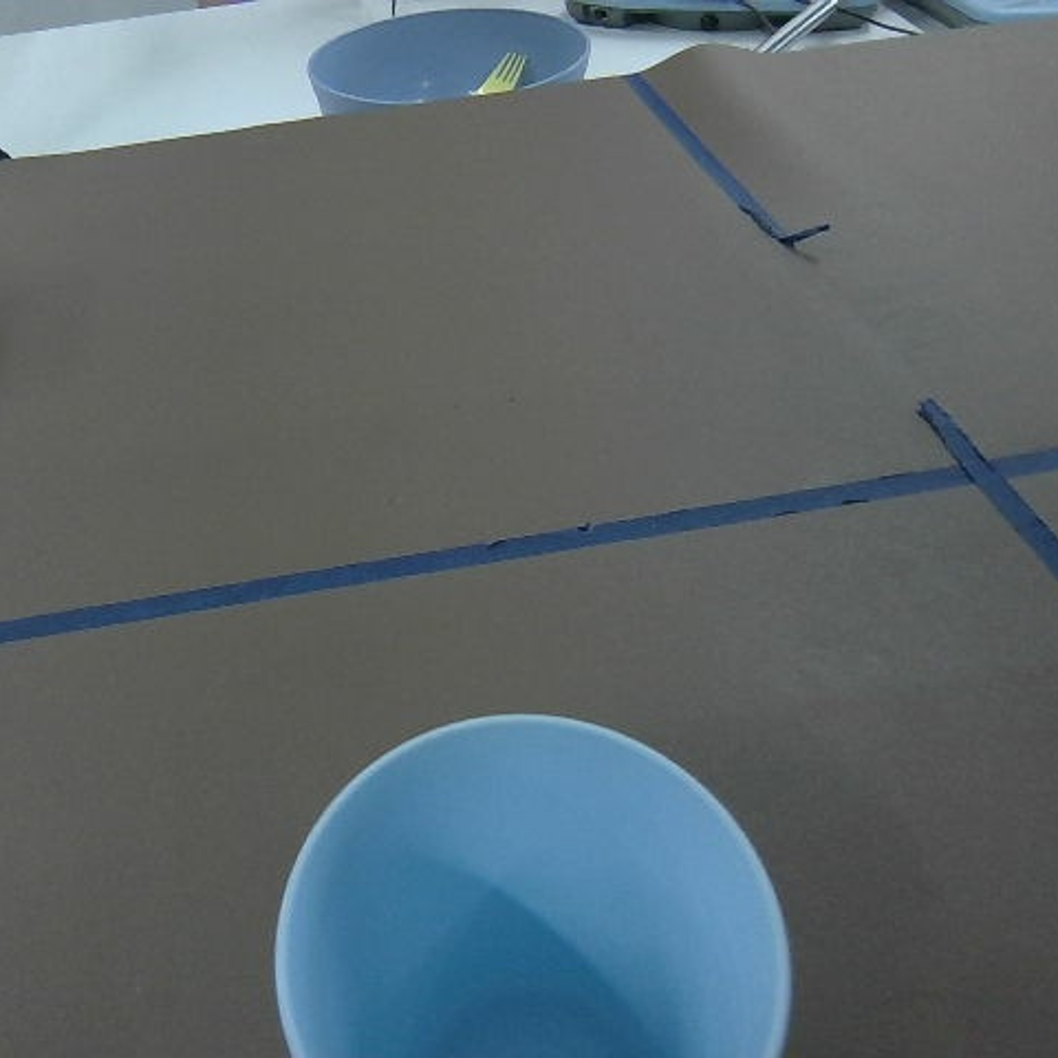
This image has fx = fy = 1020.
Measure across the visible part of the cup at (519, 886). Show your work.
Physical span ≈ 8.1 cm
Edge pixels: (287, 886), (770, 886)
Span in the image = 770 − 287 = 483 px
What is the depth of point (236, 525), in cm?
35.5
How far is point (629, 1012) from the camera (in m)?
0.209
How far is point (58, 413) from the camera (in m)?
0.416
